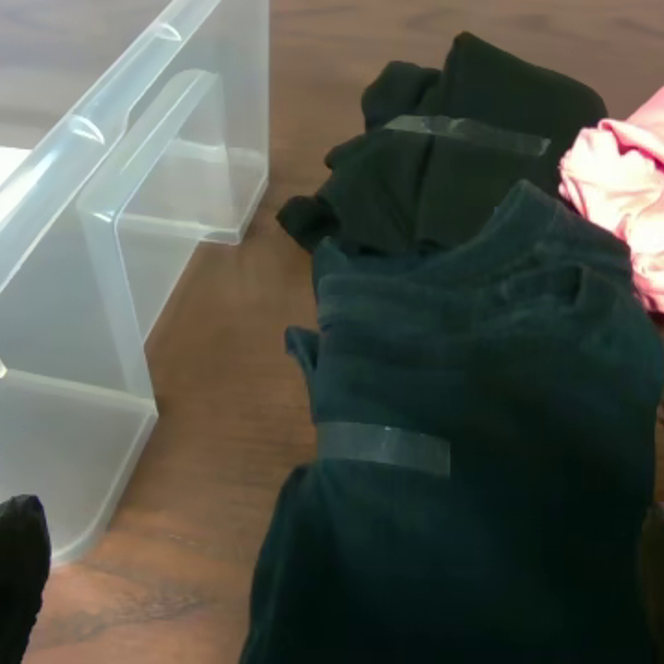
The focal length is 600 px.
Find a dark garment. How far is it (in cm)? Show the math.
Pixel: (484, 347)
Edge pixels: (314, 418), (651, 436)
Size in the image = sqrt((651 - 314)^2 + (436 - 418)^2) = 337 px
True size: about 12.0 cm
Distance = focal length * true size / size in the image = 600 * 12.0 / 337 = 21.4 cm
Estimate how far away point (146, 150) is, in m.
0.17
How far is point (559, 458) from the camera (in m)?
0.20
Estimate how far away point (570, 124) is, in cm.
30.7
